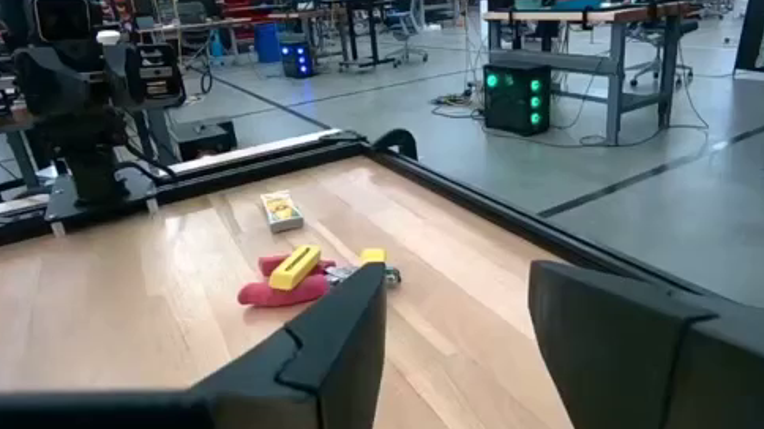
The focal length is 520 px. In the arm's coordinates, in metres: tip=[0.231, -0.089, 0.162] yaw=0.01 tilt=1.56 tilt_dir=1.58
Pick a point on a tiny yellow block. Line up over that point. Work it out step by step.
Tiny yellow block: at (300, 262)
Spot straight below the gripper: below the image
Gap right in the image ≈ -0.123 m
Gap up in the image ≈ 0.294 m
Image right, in the arm's axes = (cos(yaw), sin(yaw)) = (cos(0.01), sin(0.01)) = (1.000, 0.010)
Image up, in the arm's axes = (-sin(yaw), cos(yaw)) = (-0.010, 1.000)
Move = gap right · image right + gap up · image up = -0.123 · (1.000, 0.010) + 0.294 · (-0.010, 1.000) = (-0.126, 0.293) m
New position = tip + move = (0.231, -0.089) + (-0.126, 0.293) = (0.105, 0.204) m
Distance to move = √((-0.126)² + 0.293²) = 0.319 m
Already lined up (within 0.02 m)? 0.319 ≥ 0.02, so no
